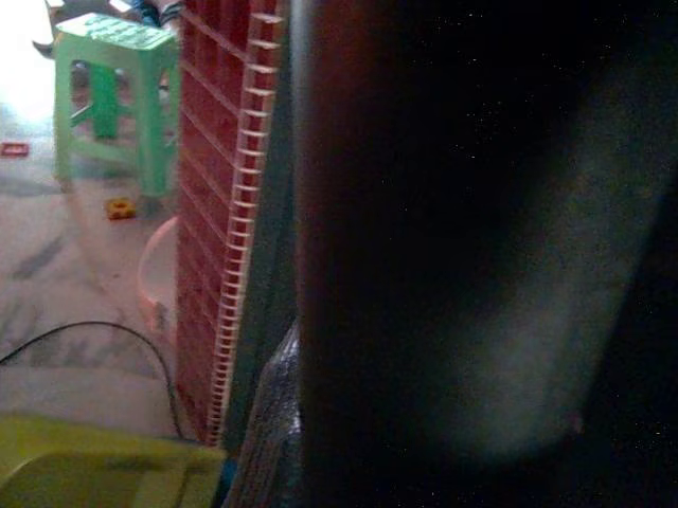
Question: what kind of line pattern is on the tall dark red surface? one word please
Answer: grid

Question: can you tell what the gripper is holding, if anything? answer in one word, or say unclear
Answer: unclear

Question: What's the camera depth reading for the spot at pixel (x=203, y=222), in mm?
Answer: Approx. 509 mm.

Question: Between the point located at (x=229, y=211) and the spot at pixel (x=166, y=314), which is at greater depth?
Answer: The spot at pixel (x=166, y=314).

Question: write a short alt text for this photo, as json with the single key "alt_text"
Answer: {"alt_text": "a tilted view of a floor with a green plastic stool, a black cable and a yellow-green object, with a large dark blurry shape blocking the right side"}

